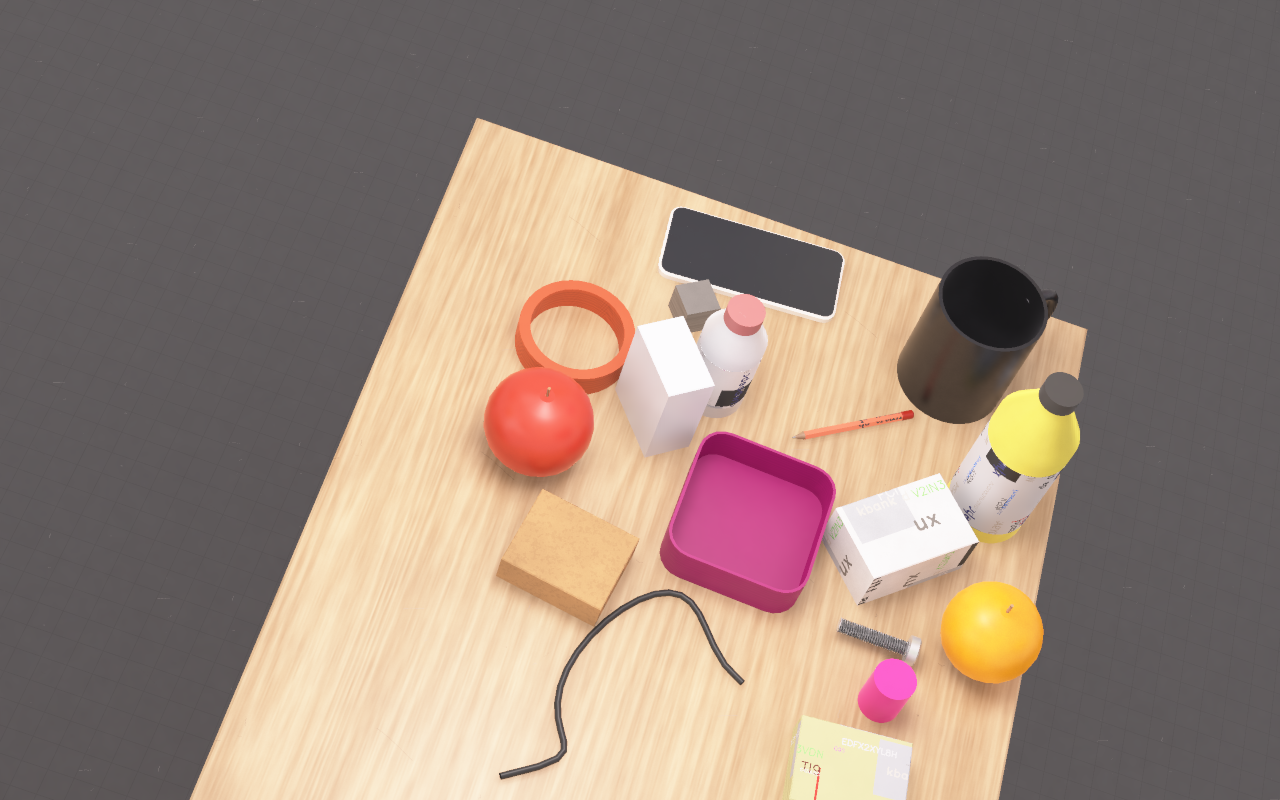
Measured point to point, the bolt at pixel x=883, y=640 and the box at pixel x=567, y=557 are 0.25 metres apart.
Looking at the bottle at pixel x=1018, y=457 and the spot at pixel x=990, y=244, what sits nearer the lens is the bottle at pixel x=1018, y=457.
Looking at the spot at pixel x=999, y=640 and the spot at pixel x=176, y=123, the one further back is the spot at pixel x=176, y=123.
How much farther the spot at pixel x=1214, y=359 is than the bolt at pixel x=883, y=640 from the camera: 1.39 metres.
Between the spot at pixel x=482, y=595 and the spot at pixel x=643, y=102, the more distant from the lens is the spot at pixel x=643, y=102.
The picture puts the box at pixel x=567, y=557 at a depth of 1.59 metres.
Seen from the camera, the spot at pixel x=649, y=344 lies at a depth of 1.63 metres.
